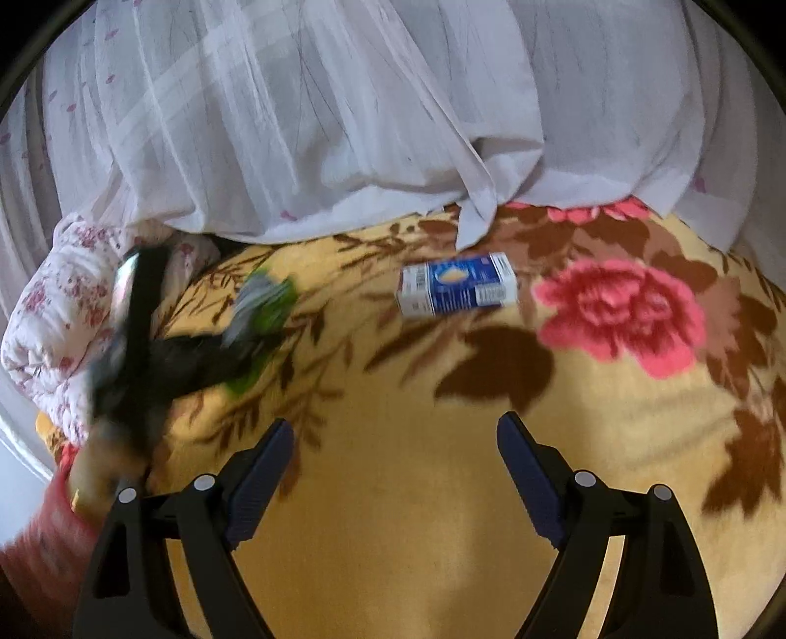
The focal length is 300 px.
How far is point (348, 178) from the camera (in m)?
0.460
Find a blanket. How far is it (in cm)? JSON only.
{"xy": [393, 516], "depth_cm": 16.6}
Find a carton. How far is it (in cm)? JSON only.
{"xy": [457, 285], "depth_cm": 27.1}
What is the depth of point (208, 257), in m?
0.609
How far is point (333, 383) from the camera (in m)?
0.277
